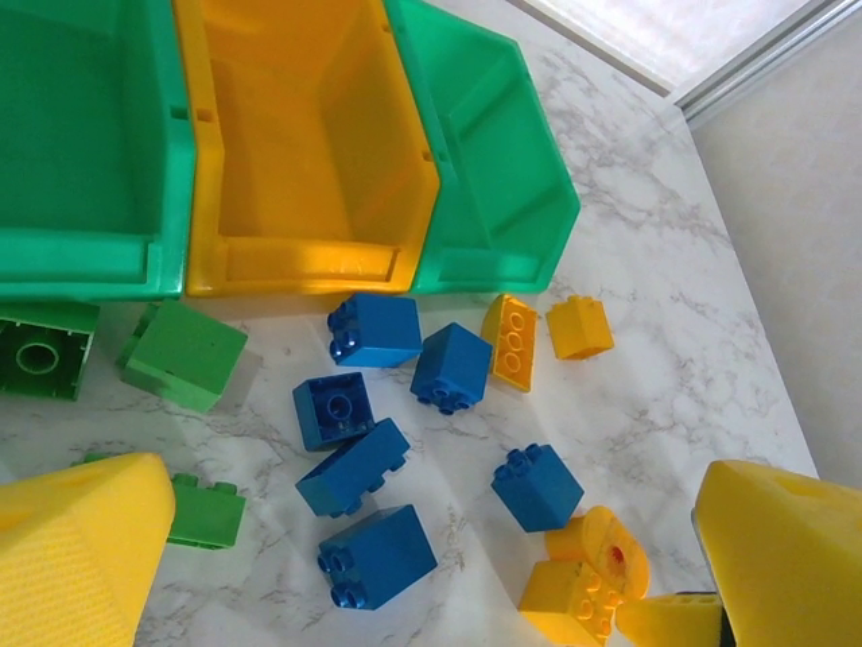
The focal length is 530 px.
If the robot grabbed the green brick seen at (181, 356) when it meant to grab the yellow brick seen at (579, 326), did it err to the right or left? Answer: Left
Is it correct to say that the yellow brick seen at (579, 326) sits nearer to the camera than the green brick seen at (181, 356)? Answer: No
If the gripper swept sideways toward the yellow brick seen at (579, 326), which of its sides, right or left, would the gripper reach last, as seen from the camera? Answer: Right
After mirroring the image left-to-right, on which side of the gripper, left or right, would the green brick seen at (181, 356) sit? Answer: Right
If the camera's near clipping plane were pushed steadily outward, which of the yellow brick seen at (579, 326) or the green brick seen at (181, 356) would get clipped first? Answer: The green brick
